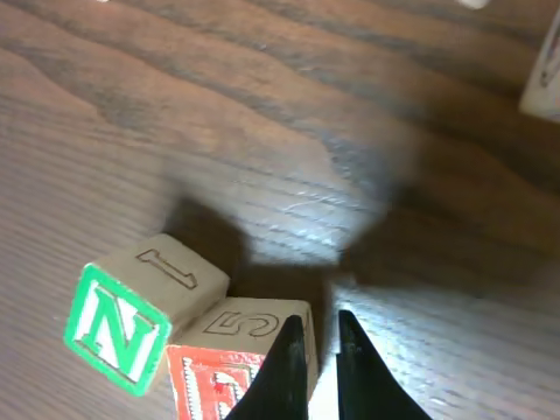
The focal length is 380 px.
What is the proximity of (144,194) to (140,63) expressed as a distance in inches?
1.63

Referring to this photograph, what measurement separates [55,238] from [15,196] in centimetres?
2.3

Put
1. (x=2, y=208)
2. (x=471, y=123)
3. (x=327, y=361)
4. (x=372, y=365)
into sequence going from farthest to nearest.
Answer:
(x=2, y=208) → (x=327, y=361) → (x=471, y=123) → (x=372, y=365)

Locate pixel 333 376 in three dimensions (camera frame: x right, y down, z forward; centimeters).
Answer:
(1.7, 5.2, 11.7)

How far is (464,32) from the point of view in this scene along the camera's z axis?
0.281 feet

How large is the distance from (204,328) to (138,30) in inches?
3.58

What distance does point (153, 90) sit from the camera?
12.1cm

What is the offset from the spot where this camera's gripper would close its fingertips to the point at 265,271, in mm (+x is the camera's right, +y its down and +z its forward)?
(-11, -15, 24)

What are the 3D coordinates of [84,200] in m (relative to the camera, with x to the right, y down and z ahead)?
(-0.069, -0.004, 0.140)

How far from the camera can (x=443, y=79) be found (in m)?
0.089

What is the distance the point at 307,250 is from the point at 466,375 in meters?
0.056

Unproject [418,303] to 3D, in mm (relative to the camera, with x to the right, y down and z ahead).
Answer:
(38, 26, 102)

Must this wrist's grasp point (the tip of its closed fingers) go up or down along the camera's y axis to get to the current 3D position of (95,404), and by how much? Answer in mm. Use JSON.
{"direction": "down", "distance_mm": 45}

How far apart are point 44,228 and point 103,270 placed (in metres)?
0.066

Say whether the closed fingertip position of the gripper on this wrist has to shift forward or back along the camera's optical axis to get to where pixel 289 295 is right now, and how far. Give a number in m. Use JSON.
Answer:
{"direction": "forward", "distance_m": 0.022}

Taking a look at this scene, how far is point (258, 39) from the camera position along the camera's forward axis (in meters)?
0.105

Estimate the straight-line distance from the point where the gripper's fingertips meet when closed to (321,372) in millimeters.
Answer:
29

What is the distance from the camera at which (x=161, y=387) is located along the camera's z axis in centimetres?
14.5

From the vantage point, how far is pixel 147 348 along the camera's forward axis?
0.327ft

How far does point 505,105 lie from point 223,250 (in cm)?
8.9

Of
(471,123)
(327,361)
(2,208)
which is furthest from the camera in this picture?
(2,208)

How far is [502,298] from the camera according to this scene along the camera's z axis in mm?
94

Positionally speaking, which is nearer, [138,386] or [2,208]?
[138,386]

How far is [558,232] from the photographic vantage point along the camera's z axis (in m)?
0.086

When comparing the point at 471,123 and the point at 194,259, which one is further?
the point at 194,259

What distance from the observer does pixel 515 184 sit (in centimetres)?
8.8

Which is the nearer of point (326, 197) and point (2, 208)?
point (326, 197)
